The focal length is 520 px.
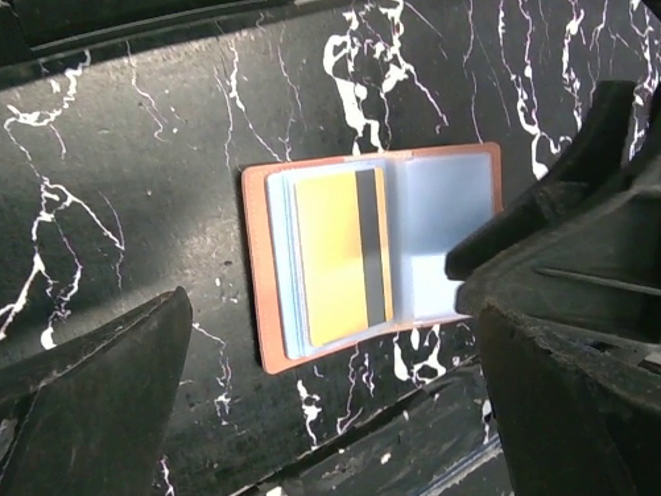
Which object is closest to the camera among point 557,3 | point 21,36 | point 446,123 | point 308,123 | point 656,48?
point 21,36

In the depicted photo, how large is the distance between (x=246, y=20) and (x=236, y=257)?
0.11 meters

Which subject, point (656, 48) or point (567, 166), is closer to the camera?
point (567, 166)

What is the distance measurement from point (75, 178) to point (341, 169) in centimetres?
12.1

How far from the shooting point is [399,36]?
279mm

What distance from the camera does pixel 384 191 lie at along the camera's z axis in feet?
0.91

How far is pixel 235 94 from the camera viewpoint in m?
0.24

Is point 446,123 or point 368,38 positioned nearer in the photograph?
point 368,38

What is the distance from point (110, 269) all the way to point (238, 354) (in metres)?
0.07

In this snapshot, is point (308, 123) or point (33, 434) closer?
point (33, 434)

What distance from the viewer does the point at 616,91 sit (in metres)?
0.23

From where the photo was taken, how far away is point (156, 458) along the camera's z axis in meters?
0.12

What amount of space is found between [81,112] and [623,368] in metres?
0.21

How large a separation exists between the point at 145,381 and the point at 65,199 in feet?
0.41

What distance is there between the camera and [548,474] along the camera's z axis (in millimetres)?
96

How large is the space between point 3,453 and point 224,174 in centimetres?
18.4

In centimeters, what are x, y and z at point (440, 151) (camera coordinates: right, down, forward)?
(6.1, -5.4, 28.8)

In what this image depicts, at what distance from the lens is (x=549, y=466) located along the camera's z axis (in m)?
0.10

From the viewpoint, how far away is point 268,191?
244 millimetres

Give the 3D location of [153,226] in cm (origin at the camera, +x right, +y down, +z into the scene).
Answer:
(-7.8, -1.0, 22.9)

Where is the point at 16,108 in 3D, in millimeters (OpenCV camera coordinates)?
(-119, -53, 195)

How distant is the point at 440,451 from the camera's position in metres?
0.35

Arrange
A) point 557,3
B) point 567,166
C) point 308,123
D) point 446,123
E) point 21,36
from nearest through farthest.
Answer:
point 21,36, point 567,166, point 308,123, point 446,123, point 557,3
